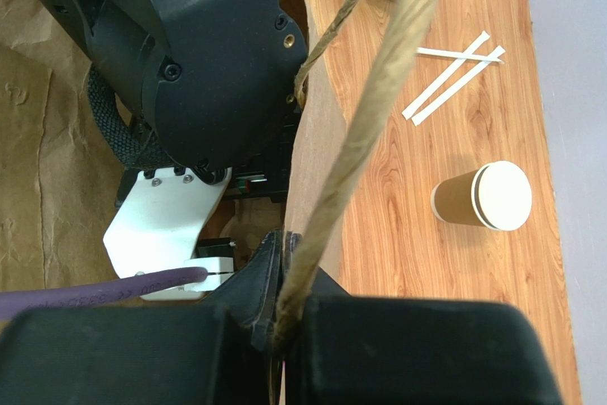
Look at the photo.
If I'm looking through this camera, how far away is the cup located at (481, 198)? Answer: I'd estimate 447 mm.
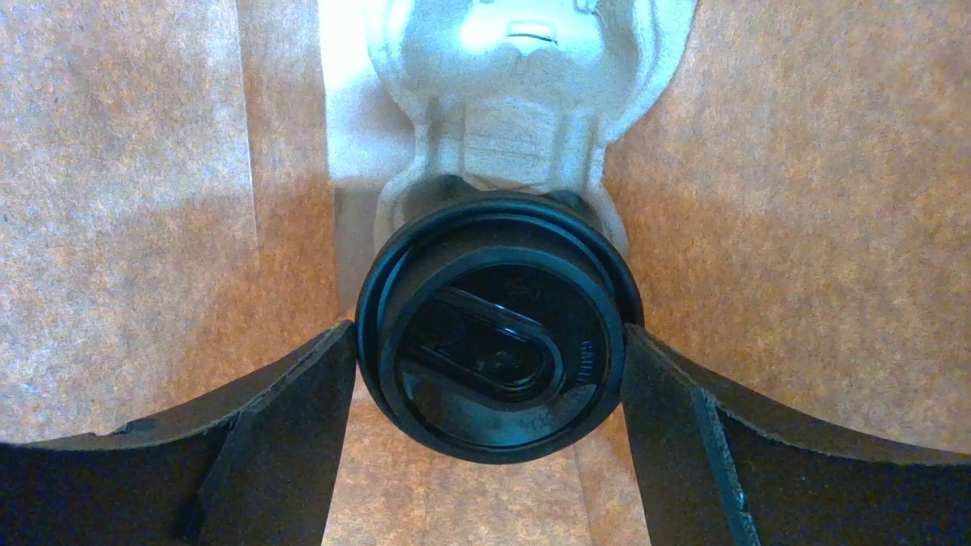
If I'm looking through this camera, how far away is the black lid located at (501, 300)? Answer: I'd estimate 135 mm.
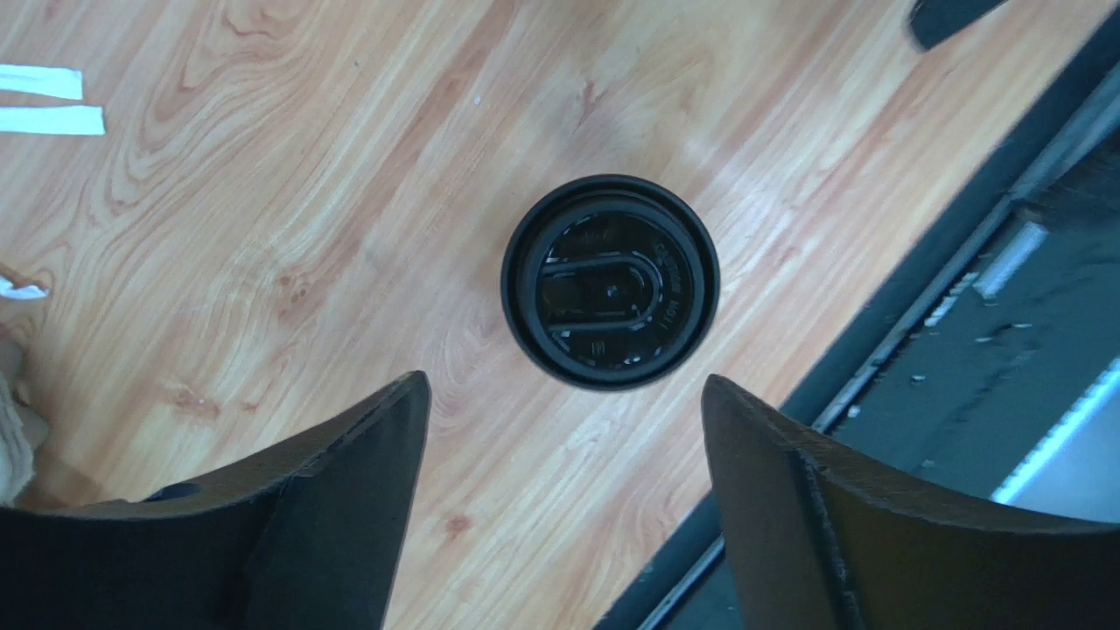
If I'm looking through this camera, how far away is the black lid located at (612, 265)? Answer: I'd estimate 219 mm.
